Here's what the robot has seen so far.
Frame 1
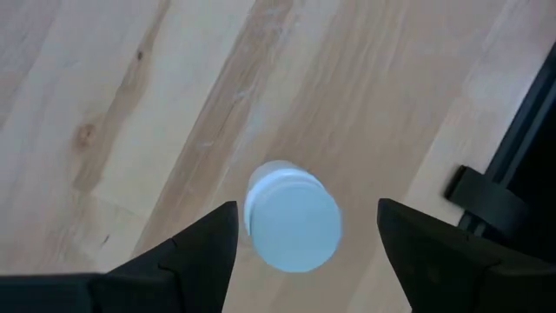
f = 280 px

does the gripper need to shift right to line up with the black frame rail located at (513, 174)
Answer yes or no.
Yes.
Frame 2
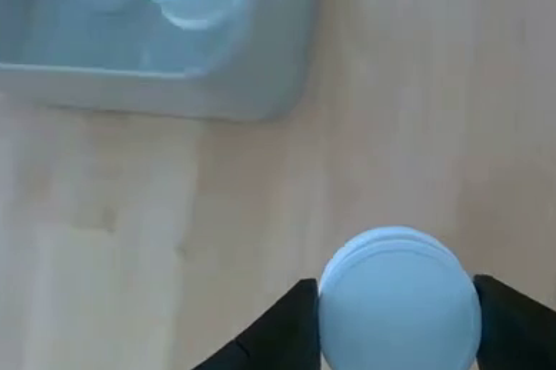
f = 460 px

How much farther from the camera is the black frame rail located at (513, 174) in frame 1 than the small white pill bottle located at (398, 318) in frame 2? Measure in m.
0.103 m.
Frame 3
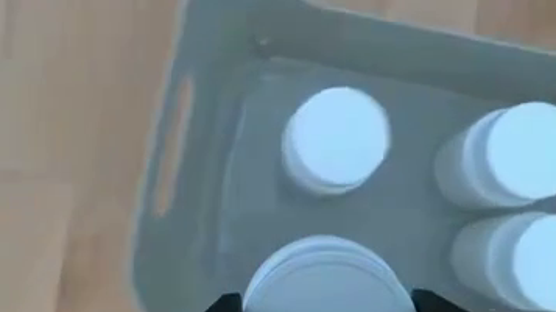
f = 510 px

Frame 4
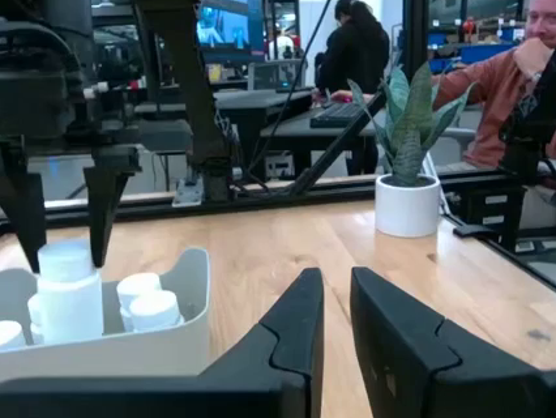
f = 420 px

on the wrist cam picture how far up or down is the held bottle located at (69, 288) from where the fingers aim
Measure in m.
0.100 m down.
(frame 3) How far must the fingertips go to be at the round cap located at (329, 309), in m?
0.005 m.
